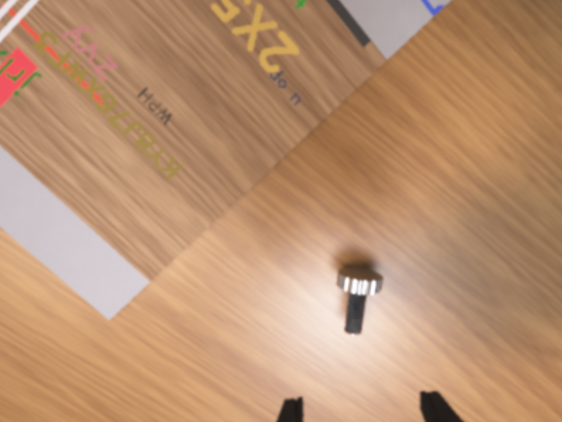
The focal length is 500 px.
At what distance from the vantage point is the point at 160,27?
0.20 m

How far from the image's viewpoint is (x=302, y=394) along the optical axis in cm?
22.5

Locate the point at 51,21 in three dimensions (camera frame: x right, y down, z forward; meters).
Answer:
(-0.081, -0.067, 0.196)

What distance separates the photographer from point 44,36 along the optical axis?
197mm

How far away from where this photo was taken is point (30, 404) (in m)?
0.23

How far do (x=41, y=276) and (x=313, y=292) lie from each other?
0.11 meters

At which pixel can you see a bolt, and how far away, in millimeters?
[358,289], 195 millimeters

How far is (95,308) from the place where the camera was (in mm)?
216

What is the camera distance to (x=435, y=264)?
0.21 meters

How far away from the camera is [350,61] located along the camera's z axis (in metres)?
0.20

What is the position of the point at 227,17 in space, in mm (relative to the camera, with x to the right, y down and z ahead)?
(-19, -70, 194)

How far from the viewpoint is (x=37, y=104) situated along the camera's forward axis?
7.94 inches
